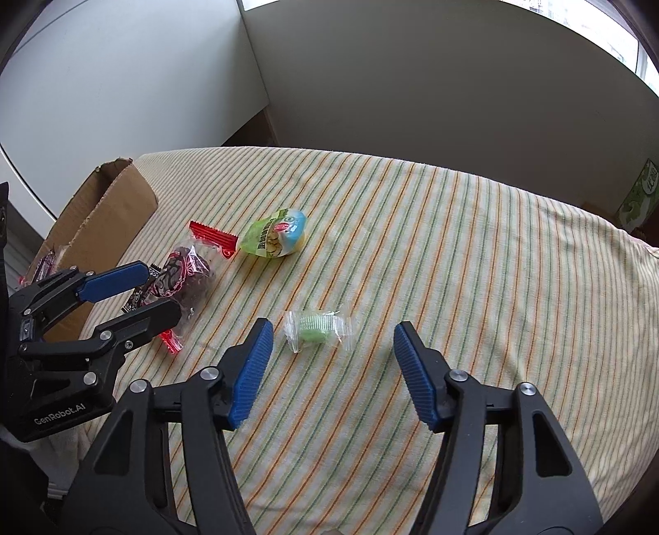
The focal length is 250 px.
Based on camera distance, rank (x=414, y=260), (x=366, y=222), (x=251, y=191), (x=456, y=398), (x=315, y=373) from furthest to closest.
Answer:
(x=251, y=191) → (x=366, y=222) → (x=414, y=260) → (x=315, y=373) → (x=456, y=398)

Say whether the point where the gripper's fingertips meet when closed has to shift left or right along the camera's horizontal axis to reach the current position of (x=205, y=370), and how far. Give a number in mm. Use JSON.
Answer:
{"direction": "left", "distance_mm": 44}

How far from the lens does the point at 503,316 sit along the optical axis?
119 millimetres

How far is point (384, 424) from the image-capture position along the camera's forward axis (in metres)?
0.104

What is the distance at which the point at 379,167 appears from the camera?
19.8cm

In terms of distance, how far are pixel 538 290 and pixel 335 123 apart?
25.74 inches

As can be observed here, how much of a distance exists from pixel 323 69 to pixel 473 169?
0.461 m

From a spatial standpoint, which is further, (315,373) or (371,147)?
(371,147)

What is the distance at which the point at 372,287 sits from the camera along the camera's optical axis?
145 mm

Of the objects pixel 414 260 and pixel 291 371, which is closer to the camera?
pixel 291 371

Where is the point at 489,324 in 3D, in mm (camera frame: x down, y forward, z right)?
(37, 119, 89)

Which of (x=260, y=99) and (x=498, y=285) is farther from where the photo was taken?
(x=260, y=99)

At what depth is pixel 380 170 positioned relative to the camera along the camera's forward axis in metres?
0.195

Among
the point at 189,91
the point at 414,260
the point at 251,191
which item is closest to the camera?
the point at 414,260

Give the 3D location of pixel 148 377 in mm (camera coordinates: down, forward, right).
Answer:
(83, 130, -128)

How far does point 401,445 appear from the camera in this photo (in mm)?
96

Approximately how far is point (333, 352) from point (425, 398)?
6.5 centimetres

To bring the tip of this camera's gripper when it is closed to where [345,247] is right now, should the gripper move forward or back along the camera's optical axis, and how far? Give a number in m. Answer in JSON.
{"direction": "forward", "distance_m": 0.033}

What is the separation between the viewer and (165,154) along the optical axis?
307mm

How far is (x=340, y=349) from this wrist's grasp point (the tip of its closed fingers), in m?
0.012

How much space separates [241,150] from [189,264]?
168mm

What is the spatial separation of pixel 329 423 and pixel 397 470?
43 mm

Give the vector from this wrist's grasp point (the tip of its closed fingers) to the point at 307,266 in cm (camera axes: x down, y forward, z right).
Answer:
(-3.2, 3.1, -1.6)

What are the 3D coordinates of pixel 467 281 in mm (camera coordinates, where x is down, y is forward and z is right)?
(13, 136, 82)

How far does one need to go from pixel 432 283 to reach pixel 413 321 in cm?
2.6

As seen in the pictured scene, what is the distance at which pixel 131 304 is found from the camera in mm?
161

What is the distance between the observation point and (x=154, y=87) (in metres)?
0.320
